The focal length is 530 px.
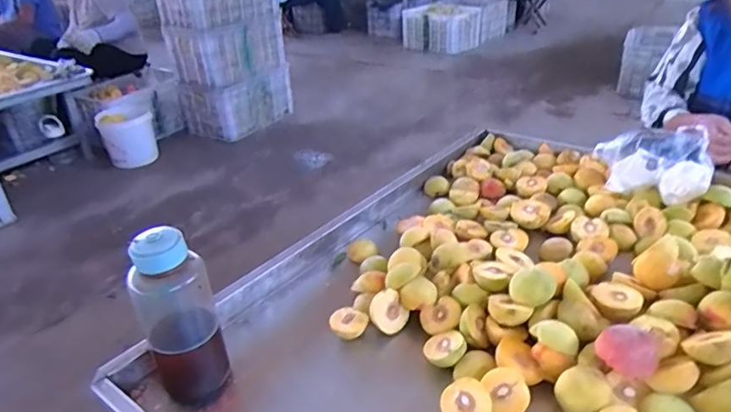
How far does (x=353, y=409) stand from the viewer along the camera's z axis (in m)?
0.713

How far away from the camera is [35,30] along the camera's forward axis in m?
2.310

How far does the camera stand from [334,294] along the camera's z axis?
0.911m

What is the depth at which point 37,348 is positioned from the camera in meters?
1.359

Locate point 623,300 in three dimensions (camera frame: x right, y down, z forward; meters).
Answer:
(0.361, 0.132, 0.736)

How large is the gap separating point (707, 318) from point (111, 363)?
2.646 feet

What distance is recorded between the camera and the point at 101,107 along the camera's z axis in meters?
2.421

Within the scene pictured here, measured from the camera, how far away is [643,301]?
734 mm

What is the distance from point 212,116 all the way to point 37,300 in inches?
52.76

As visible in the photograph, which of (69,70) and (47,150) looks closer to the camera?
(69,70)

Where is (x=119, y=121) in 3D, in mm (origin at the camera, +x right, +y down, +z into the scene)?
(-1186, -406, 2570)

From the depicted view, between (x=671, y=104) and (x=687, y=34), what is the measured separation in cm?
15.8

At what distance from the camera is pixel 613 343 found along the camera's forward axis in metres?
0.650

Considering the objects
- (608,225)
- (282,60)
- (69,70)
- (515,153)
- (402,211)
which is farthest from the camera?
(282,60)

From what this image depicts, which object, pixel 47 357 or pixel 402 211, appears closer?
pixel 402 211

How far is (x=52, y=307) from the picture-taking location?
59.39 inches

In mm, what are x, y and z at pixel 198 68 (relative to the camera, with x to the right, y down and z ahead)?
(-753, -618, 2416)

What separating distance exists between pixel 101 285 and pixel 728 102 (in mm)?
1743

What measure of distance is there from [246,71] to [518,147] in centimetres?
160.8

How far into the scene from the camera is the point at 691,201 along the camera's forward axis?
976mm

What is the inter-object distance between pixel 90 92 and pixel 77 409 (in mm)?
1586

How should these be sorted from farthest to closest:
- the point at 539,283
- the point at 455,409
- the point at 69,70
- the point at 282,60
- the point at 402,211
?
1. the point at 282,60
2. the point at 69,70
3. the point at 402,211
4. the point at 539,283
5. the point at 455,409

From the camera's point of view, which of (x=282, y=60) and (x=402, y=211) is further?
(x=282, y=60)
